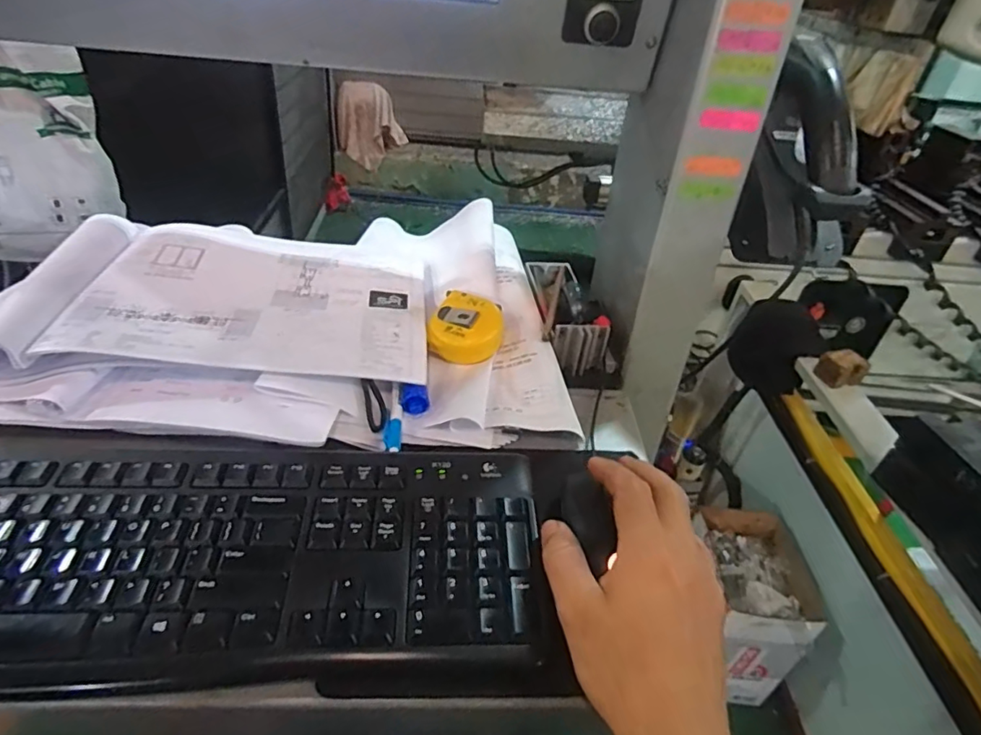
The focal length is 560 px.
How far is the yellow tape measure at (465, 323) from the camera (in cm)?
50.9
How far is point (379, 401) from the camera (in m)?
0.434
